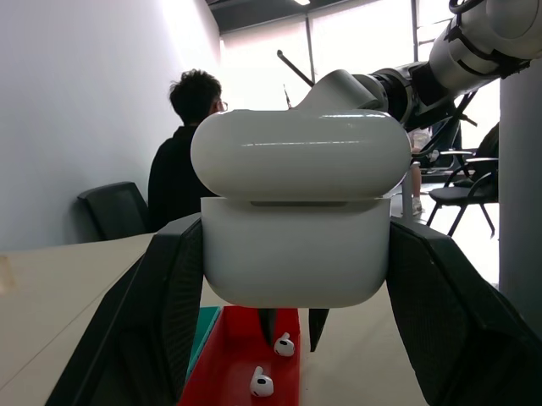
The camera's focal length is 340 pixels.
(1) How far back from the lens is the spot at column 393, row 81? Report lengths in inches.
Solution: 13.3 in
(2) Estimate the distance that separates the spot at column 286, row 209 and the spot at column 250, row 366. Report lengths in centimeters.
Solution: 26.7 cm
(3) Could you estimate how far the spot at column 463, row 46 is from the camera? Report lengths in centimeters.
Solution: 29.3 cm
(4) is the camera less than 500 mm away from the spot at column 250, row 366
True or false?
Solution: True
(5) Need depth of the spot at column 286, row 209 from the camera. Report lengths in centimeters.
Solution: 8.7 cm
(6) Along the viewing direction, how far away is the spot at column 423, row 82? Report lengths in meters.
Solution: 0.339 m
